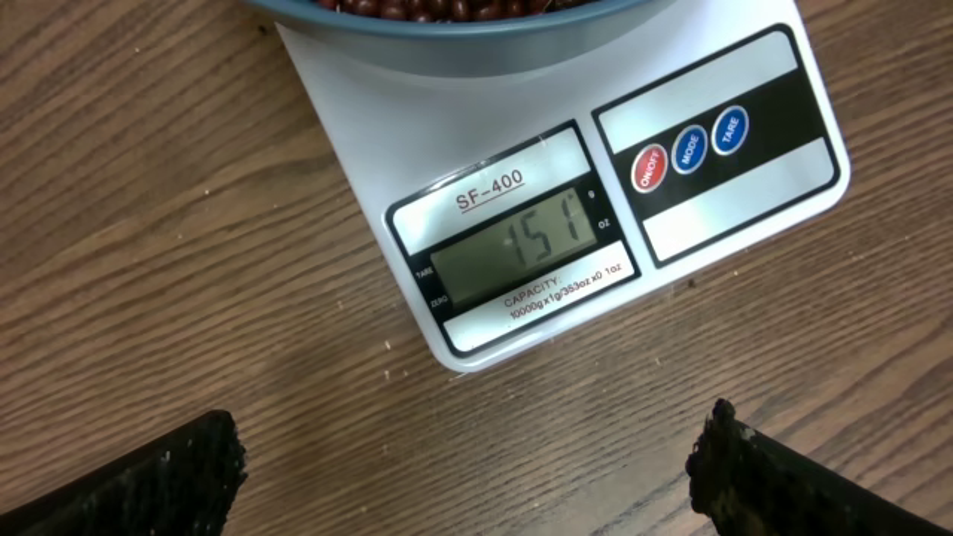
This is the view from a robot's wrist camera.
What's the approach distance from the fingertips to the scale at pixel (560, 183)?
About 8.2 centimetres, forward only.
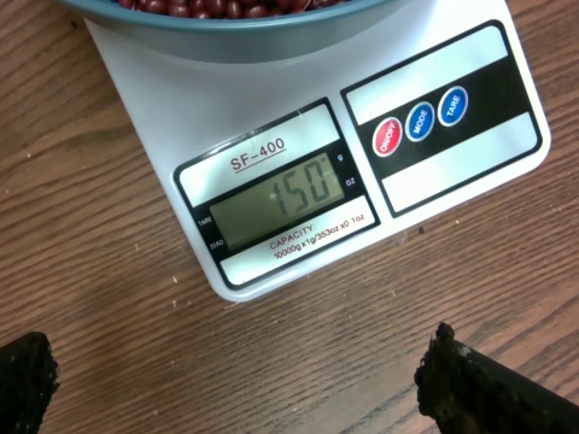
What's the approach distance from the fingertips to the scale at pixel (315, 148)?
About 8.2 centimetres, forward only.
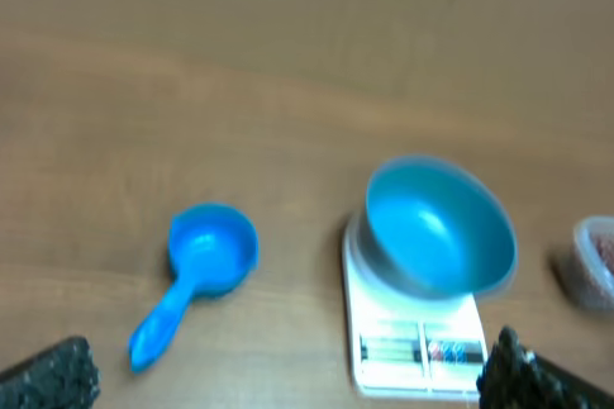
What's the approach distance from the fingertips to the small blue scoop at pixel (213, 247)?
About 31.2 centimetres, forward only.
